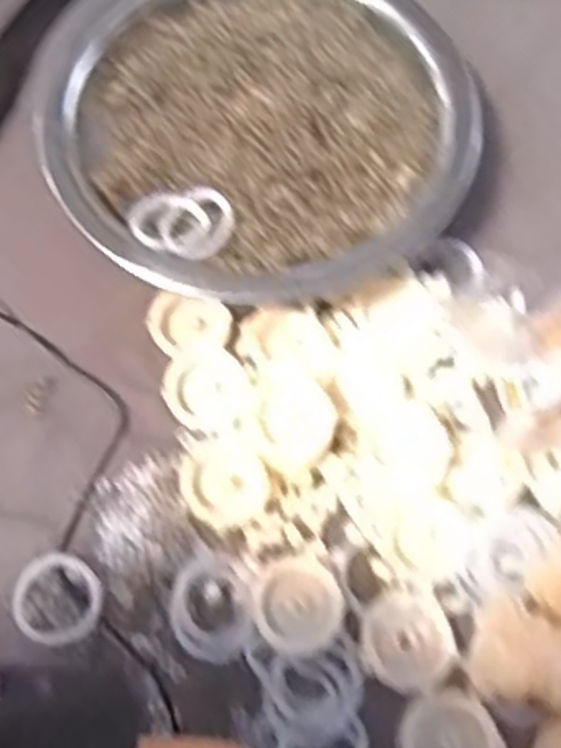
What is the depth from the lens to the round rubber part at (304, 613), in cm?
57.8
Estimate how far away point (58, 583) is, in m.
0.585
